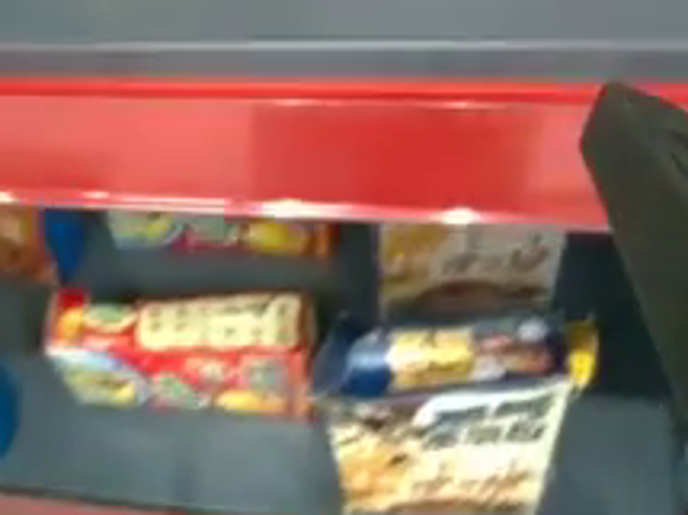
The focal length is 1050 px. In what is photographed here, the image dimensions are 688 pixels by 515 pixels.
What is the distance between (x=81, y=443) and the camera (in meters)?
0.67

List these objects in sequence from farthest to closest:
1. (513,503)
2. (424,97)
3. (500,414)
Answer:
(513,503) → (500,414) → (424,97)

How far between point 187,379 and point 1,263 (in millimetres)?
175

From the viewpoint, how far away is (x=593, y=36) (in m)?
0.28

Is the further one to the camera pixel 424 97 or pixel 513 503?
pixel 513 503

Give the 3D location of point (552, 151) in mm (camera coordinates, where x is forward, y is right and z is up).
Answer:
(289, 52, 28)

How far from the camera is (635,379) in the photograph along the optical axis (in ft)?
2.28

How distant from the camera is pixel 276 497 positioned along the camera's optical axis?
2.170 feet

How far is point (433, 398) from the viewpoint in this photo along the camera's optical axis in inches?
20.59

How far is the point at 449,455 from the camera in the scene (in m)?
0.57

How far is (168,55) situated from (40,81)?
0.128ft

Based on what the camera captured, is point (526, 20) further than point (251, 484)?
No

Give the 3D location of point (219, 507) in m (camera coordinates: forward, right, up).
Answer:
(0.659, -0.078, -0.154)

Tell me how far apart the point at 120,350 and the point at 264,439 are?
113 millimetres

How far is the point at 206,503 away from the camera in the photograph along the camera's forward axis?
2.166 feet

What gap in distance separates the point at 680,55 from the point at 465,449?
12.84 inches

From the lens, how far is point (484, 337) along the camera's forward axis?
539mm

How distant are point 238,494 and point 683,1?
0.45m

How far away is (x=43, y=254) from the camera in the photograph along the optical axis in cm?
69.9

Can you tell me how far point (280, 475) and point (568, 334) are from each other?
8.55 inches

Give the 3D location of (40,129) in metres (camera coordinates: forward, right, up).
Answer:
(0.299, -0.089, 0.037)

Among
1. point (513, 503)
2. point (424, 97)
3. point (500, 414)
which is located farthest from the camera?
point (513, 503)

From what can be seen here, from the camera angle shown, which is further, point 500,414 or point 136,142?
point 500,414
